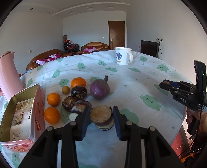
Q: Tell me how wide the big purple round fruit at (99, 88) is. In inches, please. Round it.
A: 2 in
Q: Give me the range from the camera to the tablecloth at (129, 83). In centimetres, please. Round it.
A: 26 cm
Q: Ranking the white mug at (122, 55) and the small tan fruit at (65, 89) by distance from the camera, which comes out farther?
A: The white mug
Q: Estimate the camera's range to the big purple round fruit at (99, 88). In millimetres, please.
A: 177 mm
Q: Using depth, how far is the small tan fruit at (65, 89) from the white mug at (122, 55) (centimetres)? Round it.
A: 33 cm
